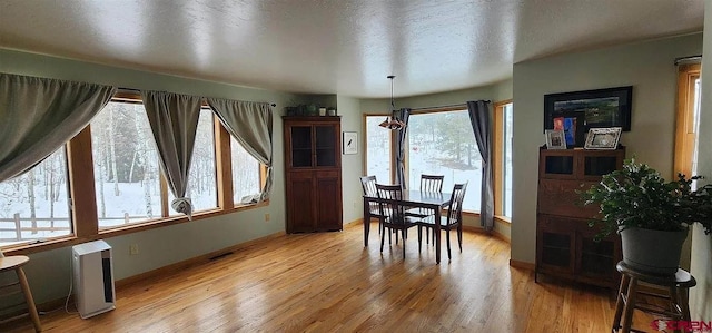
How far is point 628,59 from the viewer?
9.58 ft

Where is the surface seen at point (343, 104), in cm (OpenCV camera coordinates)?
(-22, -106, 556)

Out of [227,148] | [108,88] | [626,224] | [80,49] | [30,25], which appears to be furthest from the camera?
[227,148]

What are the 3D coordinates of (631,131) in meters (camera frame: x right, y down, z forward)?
(2.48, -0.31, 2.95)

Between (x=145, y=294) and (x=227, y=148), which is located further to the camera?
(x=227, y=148)

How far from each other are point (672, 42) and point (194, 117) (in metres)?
4.79

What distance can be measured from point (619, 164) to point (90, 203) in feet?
16.2

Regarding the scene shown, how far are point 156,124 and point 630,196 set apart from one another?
13.7 feet

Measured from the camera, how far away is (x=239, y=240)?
4.61 meters

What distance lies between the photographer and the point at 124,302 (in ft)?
10.0

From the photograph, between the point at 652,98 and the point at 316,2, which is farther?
the point at 652,98

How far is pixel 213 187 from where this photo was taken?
437cm

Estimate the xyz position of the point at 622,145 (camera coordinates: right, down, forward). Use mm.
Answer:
(2403, -191, 2945)

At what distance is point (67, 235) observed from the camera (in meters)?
3.13

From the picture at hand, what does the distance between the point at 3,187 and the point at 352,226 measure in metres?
4.27

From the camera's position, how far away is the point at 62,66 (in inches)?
118

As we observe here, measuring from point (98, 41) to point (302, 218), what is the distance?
3480 millimetres

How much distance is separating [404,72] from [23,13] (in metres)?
3.19

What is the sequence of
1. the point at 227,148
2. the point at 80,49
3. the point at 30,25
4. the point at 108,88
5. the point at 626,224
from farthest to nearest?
the point at 227,148
the point at 108,88
the point at 80,49
the point at 30,25
the point at 626,224

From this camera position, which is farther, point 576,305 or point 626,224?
point 576,305

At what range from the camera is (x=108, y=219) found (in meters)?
3.43

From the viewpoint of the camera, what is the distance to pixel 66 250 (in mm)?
3059

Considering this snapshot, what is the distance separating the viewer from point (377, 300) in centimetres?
297
